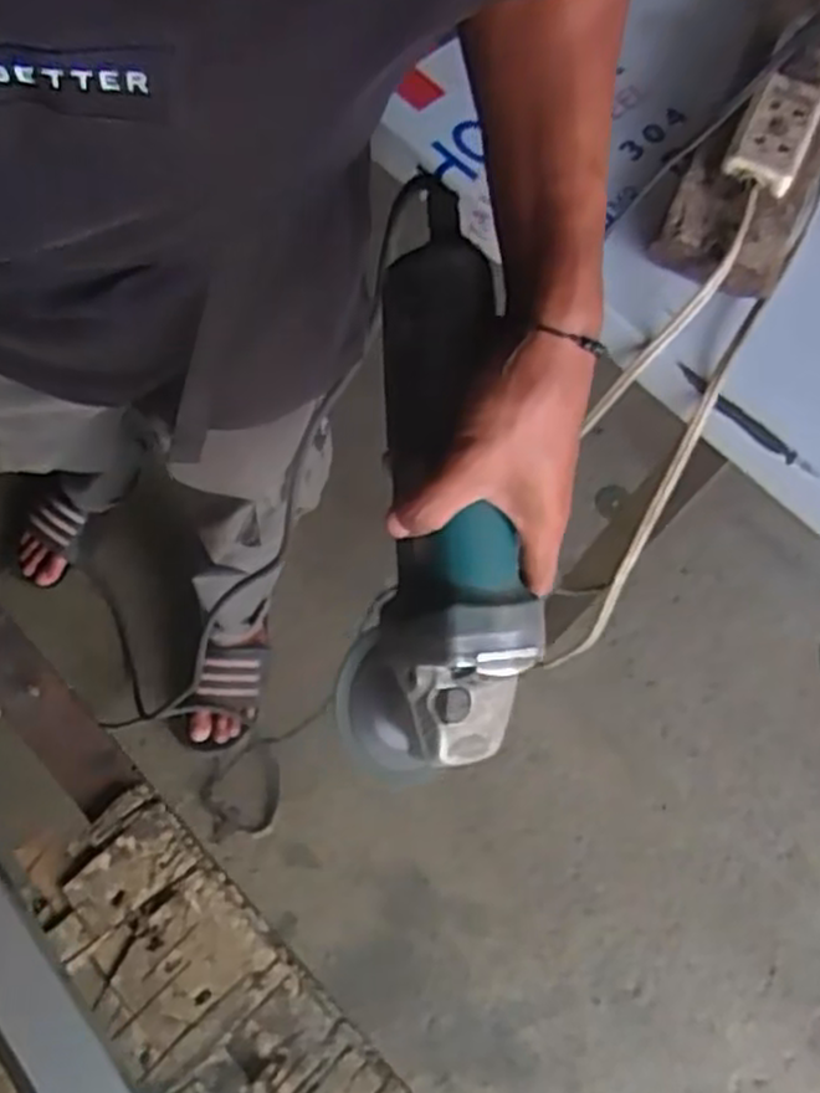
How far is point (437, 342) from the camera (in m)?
0.435
